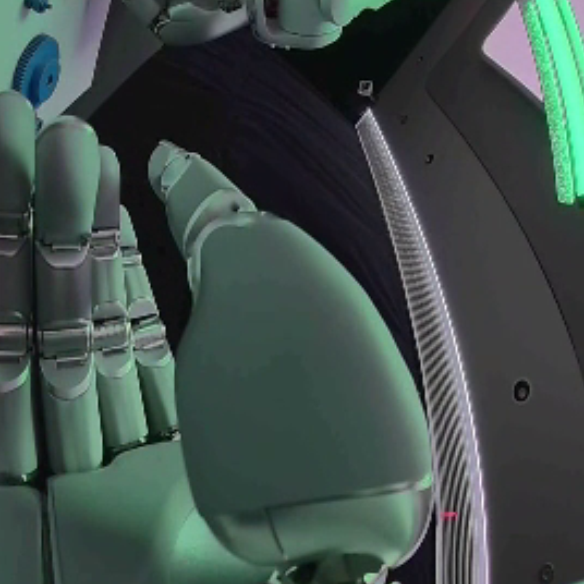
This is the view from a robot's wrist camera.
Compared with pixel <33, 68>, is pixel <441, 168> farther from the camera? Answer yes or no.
Yes.
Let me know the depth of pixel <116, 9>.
0.3 m.
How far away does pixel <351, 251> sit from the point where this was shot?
1.8 m.
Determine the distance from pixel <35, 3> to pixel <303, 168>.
1.7 m.
